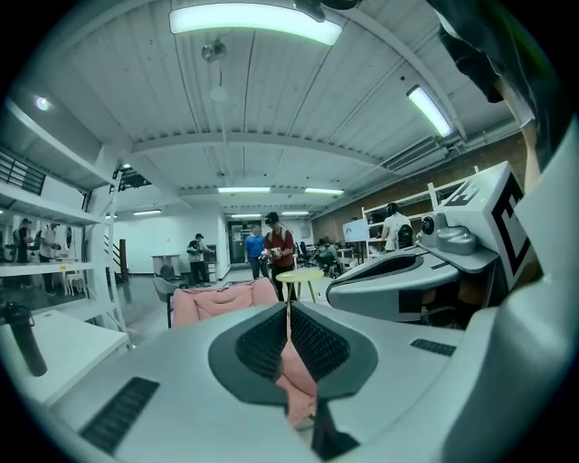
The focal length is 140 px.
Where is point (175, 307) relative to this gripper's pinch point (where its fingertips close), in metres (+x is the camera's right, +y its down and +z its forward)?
(-0.639, 0.363, 0.472)

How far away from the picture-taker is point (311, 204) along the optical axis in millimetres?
5375

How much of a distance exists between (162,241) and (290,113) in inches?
208.77

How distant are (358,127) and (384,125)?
0.510 m

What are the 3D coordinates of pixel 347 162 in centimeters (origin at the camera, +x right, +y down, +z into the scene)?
(146.7, -176.6, 305.3)

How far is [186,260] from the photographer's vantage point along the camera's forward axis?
4029mm

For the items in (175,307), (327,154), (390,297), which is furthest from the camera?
(327,154)

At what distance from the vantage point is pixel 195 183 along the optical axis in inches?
128.28

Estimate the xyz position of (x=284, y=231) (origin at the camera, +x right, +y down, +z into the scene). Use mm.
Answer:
(-63, -32, 2028)

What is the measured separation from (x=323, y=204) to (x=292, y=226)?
1549 mm

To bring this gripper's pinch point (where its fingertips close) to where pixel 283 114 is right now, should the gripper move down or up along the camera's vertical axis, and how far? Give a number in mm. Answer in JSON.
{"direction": "up", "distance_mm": 1846}

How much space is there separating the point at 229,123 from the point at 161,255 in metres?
4.406

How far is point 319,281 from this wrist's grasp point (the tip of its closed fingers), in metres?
3.944

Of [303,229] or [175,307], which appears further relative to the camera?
[303,229]

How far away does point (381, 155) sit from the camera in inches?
108.38

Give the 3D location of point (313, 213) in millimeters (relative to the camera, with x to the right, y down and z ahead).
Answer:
(993, -780, 5454)

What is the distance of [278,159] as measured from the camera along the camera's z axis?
112.17 inches

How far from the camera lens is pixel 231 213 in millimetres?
5115

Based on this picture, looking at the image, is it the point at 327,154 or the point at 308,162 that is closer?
the point at 327,154

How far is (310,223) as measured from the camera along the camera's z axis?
5472 millimetres

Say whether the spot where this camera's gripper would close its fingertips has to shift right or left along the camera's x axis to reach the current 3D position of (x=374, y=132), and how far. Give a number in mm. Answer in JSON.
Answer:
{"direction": "right", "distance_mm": 1609}

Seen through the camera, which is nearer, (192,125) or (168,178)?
(192,125)

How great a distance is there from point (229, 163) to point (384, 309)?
10.385ft

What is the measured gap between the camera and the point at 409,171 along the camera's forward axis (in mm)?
2845

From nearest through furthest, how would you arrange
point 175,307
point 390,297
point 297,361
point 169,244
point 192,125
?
point 390,297, point 297,361, point 175,307, point 192,125, point 169,244

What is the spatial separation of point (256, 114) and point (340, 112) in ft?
4.230

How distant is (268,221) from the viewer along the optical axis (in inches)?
76.16
